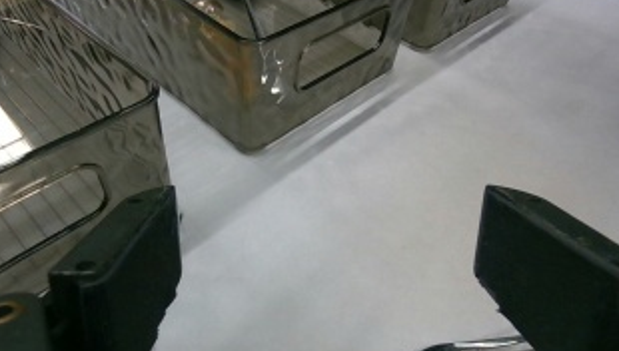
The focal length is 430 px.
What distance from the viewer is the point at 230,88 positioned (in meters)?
0.231

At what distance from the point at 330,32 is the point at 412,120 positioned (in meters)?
0.090

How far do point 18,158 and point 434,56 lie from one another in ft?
0.996

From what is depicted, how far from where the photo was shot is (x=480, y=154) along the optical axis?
281 millimetres

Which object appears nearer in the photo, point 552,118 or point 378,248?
point 378,248

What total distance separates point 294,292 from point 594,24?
1.325ft

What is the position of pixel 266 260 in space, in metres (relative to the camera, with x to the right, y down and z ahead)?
(-0.021, 0.042, 0.213)

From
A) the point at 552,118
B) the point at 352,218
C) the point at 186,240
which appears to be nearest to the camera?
the point at 186,240

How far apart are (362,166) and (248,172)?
68 mm

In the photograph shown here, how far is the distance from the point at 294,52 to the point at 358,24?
13.5cm

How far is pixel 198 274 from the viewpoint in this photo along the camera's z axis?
20.4cm

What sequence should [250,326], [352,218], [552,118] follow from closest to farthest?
[250,326], [352,218], [552,118]

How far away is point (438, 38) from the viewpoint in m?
0.357

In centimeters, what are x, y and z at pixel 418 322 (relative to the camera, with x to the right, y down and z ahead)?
(5.0, 6.8, 20.0)

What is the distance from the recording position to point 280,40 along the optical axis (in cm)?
21.2

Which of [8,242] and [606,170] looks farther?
[606,170]

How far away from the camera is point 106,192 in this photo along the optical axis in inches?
7.06

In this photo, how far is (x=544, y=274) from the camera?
0.081m

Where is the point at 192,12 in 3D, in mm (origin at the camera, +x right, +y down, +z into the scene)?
(-59, -82, 218)

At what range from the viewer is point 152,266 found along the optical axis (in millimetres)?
81

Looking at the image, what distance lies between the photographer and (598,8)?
0.445 metres

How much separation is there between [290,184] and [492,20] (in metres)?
0.279

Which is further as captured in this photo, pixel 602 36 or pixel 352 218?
pixel 602 36
